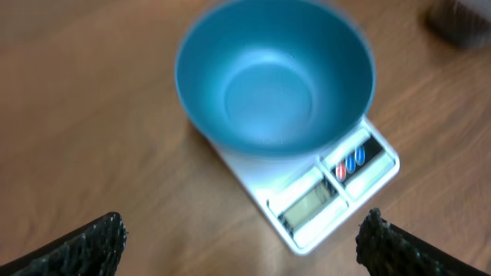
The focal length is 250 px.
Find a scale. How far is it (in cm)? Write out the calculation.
Location: (309, 190)
Endpoints: (256, 203), (367, 119)
Apparent size = sqrt((367 - 256)^2 + (203 - 119)^2) = 139 px
Physical size: about 15.4 cm
Depth = focal length * physical size / apparent size = 250 * 15.4 / 139 = 27.7 cm
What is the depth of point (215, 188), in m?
0.27
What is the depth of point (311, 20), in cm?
24.3
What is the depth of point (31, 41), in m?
0.35
